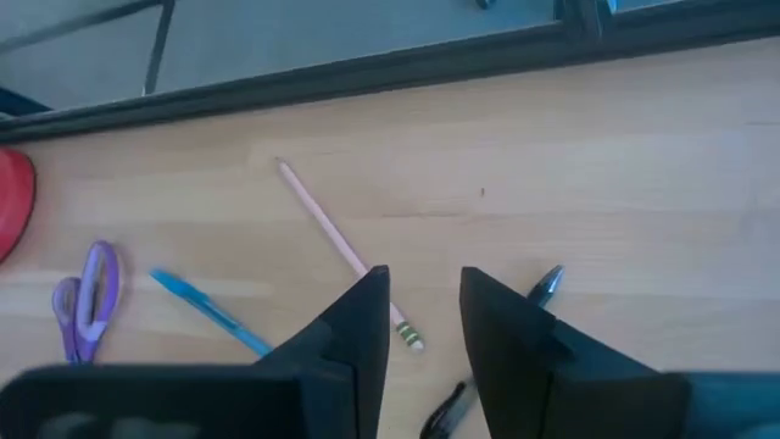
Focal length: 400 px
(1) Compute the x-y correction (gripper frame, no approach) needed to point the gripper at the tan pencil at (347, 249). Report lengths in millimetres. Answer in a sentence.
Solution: The in-plane displacement from the gripper axis to the tan pencil at (347, 249) amounts to 41 mm to the left and 65 mm down.
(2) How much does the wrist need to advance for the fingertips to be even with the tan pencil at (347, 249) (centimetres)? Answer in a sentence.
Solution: The approach-axis offset between the TCP and the tan pencil at (347, 249) is 17 cm.
